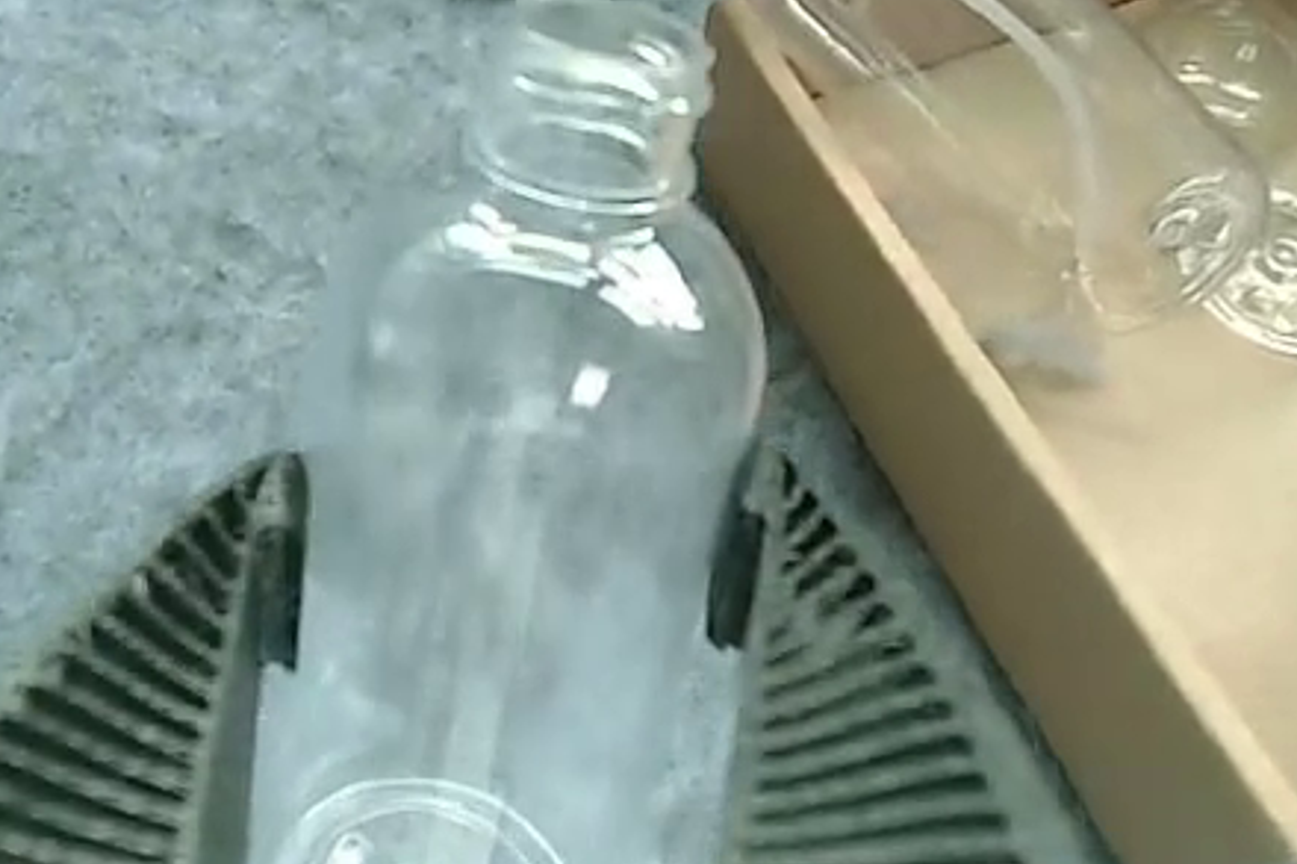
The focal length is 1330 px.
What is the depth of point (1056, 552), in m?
0.189
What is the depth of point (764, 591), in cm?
10.8
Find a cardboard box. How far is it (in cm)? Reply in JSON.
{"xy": [1171, 544], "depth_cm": 23.1}
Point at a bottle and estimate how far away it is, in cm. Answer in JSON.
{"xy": [523, 479], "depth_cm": 11.9}
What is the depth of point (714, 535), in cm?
12.4
